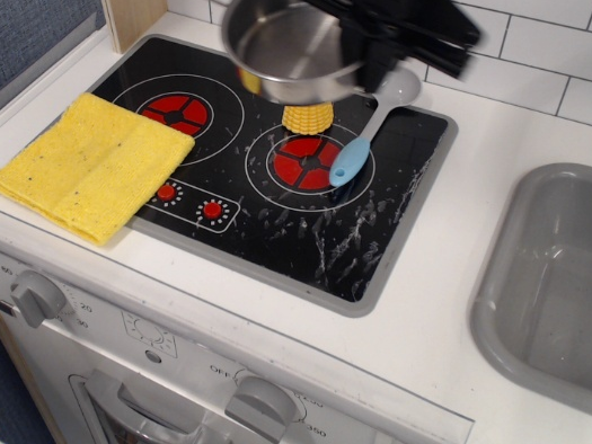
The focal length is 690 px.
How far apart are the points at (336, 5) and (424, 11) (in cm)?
5.1
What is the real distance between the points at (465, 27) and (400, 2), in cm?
3.5
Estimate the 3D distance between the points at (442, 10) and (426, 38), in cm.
1.9
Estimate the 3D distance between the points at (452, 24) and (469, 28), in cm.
0.8
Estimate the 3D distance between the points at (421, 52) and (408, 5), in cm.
3.2
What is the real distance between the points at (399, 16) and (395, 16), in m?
0.002
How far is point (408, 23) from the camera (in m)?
0.339
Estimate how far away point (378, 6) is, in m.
0.341
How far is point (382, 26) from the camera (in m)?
0.360
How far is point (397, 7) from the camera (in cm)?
33.4
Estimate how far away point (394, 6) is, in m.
0.335
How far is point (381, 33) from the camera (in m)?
0.365
